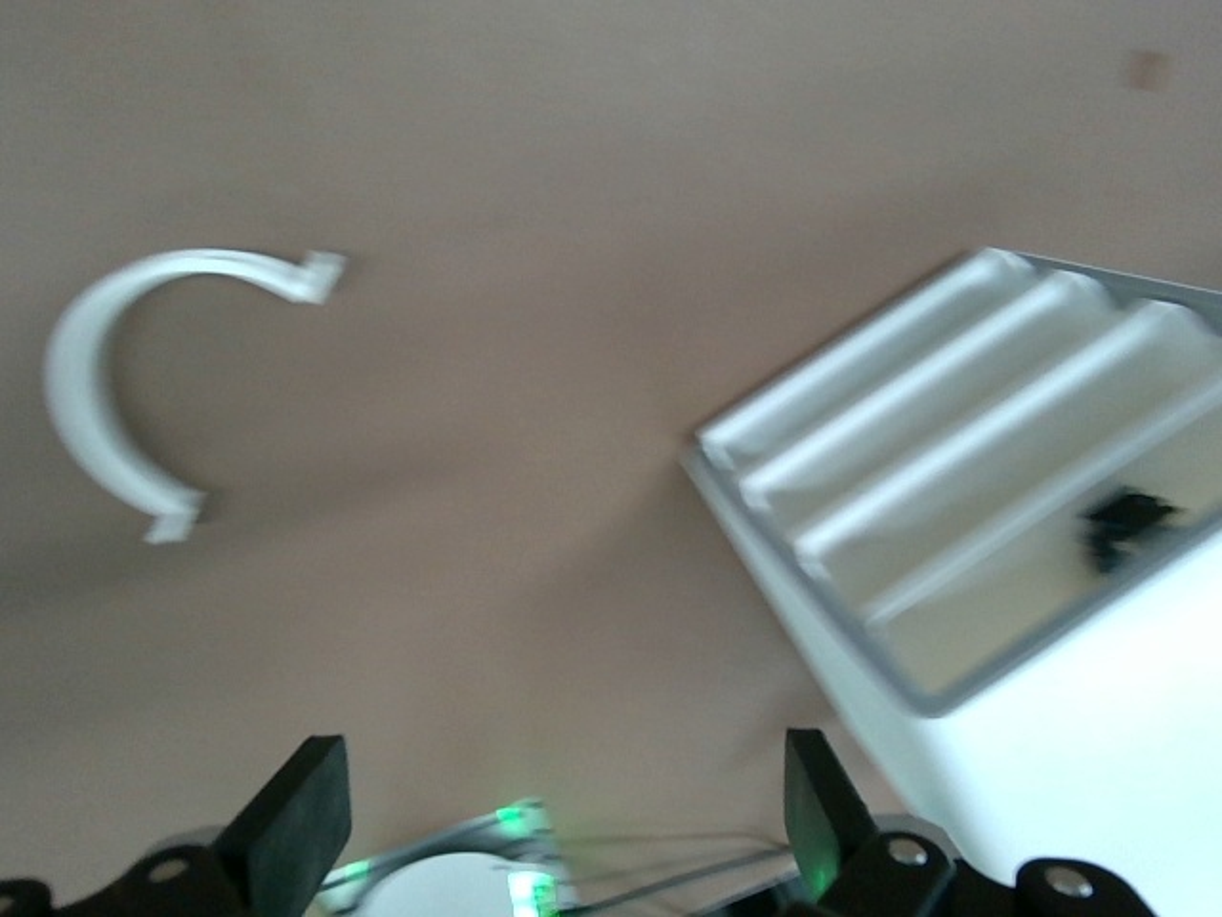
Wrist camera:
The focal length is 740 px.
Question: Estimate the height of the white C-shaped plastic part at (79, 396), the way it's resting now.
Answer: 22 mm

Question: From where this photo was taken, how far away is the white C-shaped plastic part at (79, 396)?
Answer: 400 mm

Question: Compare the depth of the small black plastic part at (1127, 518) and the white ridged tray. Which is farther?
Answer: The white ridged tray

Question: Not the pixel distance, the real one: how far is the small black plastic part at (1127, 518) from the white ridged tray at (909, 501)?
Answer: 103 mm

